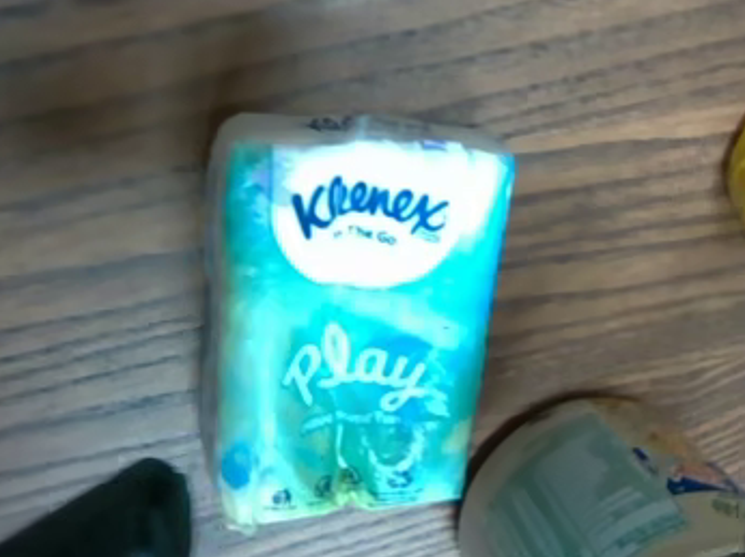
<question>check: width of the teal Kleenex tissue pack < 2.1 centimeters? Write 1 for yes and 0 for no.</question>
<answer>0</answer>
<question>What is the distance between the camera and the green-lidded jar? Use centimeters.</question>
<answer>Looks like 14 centimeters.</answer>
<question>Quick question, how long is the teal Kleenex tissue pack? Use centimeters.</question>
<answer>Looks like 7 centimeters.</answer>
